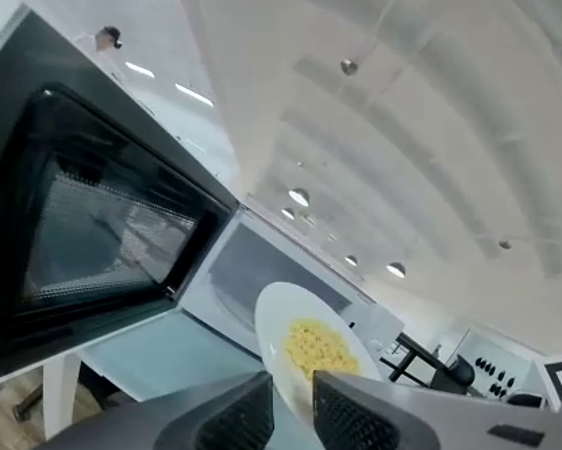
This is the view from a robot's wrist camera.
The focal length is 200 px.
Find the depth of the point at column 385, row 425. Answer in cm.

The camera is 4.5cm from the point at column 385, row 425.

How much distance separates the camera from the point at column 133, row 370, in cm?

About 18.8cm.

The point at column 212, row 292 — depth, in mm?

Estimated at 440mm.

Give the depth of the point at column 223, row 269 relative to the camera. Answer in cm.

Depth: 62.9cm.

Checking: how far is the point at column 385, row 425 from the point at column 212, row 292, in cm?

44.9cm

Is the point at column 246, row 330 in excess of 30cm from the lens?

yes

